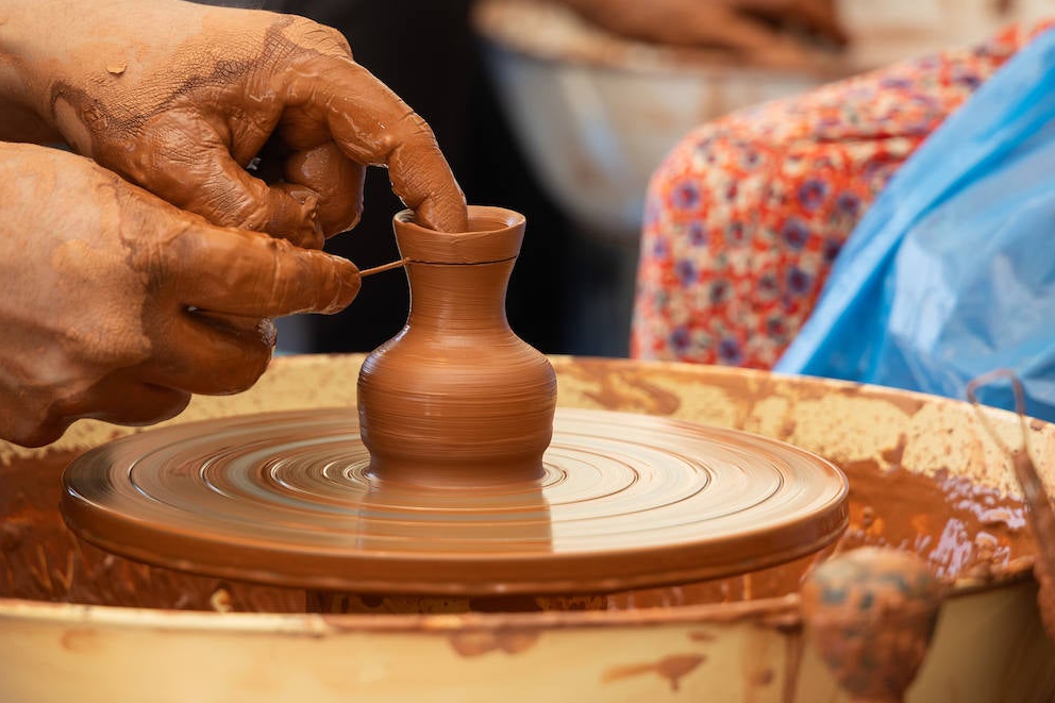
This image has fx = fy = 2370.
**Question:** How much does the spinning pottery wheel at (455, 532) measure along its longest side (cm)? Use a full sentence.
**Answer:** At its longest, the spinning pottery wheel at (455, 532) measures roughly 27.5 centimeters.

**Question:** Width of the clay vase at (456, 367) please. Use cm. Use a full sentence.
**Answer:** The estimated width of the clay vase at (456, 367) is 6.9 centimeters.

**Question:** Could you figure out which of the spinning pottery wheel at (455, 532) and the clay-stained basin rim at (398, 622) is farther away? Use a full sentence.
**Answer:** Ranking the spinning pottery wheel at (455, 532) and the clay-stained basin rim at (398, 622) by depth, the farther comes out as the spinning pottery wheel.

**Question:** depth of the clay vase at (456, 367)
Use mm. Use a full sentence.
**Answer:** The clay vase at (456, 367) appears at a camera distance of 866 millimeters.

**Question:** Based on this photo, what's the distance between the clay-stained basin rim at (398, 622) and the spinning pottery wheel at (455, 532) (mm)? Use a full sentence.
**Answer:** The distance of the clay-stained basin rim at (398, 622) from the spinning pottery wheel at (455, 532) is about 118 millimeters.

